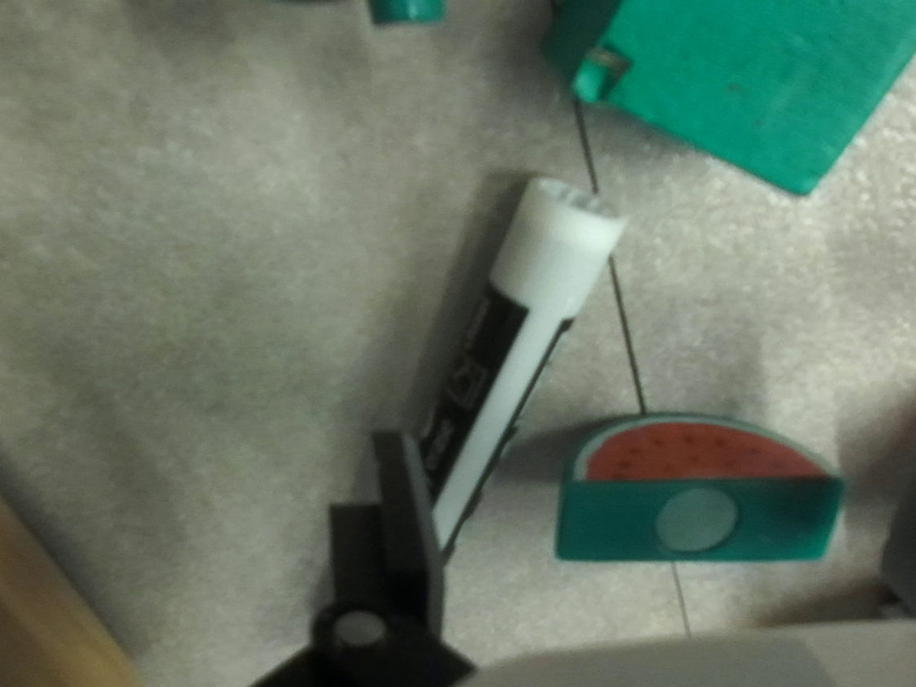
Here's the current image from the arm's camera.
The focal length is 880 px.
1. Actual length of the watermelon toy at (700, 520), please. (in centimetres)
5.2 cm.
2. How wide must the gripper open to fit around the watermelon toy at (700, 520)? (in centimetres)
2.9 cm.
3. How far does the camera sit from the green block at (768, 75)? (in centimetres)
12.0 cm.
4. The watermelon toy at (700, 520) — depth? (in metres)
0.169 m.
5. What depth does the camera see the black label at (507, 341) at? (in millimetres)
161 mm.
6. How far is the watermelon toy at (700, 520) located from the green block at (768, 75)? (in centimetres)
8.2 cm.
